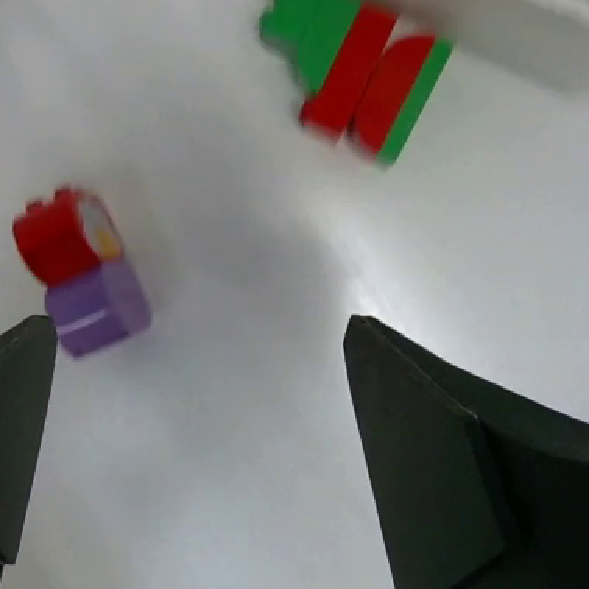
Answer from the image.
**Question:** In the camera's view, which way, right or left, should the red lego seen at x=64, y=237 be pushed to move it away from the gripper?
**Answer:** Left

**Question:** Which direction, right or left, do you sweep the red lego seen at x=64, y=237 to get it farther from the gripper, as the camera sees it?
**Answer:** Left

